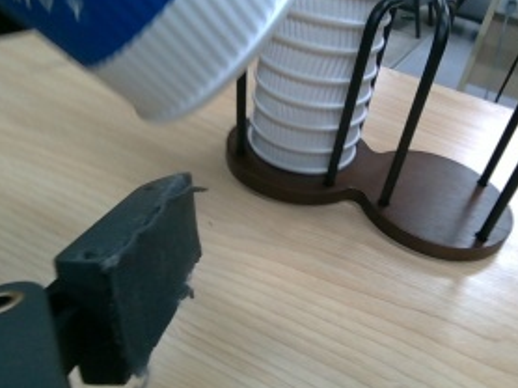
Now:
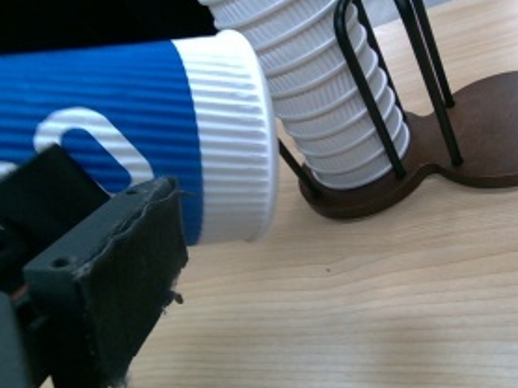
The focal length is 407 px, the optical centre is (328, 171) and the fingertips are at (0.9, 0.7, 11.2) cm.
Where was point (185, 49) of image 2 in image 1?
out of view
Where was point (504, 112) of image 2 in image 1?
[439, 189]
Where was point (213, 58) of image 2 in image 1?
out of view
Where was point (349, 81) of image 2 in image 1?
[346, 70]
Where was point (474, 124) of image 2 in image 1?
[412, 182]
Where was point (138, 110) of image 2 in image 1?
out of view
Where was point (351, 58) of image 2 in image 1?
[364, 51]
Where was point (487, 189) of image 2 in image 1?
[393, 240]
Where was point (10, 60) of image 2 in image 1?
out of view
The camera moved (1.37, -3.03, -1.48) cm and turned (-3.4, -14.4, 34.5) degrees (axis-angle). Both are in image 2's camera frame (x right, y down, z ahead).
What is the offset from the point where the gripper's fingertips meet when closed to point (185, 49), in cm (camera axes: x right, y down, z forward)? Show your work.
Same point in image 1: out of view, so can't triangulate
Depth by eye ≈ 12.6 cm
Right of the camera = (x − centre x) × depth ÷ focal length = (185 − 328) × 12.6 ÷ 407 = -4.4 cm
Down from the camera = (y − centre y) × depth ÷ focal length = (49 − 171) × 12.6 ÷ 407 = -3.8 cm
From the fingertips = (right, down, depth) − fingertips = (-4.4, -3.8, 12.6) − (0.9, 0.7, 11.2) = (-5.3, -4.5, 1.4) cm
If I closed now, would that point be between the fingertips? no
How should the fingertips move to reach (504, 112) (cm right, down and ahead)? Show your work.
Same point in image 1: (439, 189)
Lens distortion: small
Corrected for the turn = (439, 189) rotated by (3.4, 14.4, -34.5) degrees = (536, 61)
Disparity in y = 61 − 112 = -51 px
Pixels from centre = 61 − 171 = -110 px
Depth = (focal length × move down − pixels from centre × move ahead) ÷ disparity = (407 × (-3.03) − (-110) × (-1.48)) ÷ (-51) = (-1233.21 − 162.8) ÷ (-51) = -1396.01 ÷ (-51) = 27.4 cm
Right of the camera = (x − centre x) × depth ÷ focal length = (504 − 328) × 27.4 ÷ 407 = 11.8 cm
Down from the camera = (y − centre y) × depth ÷ focal length = (112 − 171) × 27.4 ÷ 407 = -4.0 cm
From the fingertips = (right, down, depth) − fingertips = (11.8, -4.0, 27.4) − (0.9, 0.7, 11.2) = (10.9, -4.7, 16.2) cm
If I closed now, would that point be between the fingertips? no
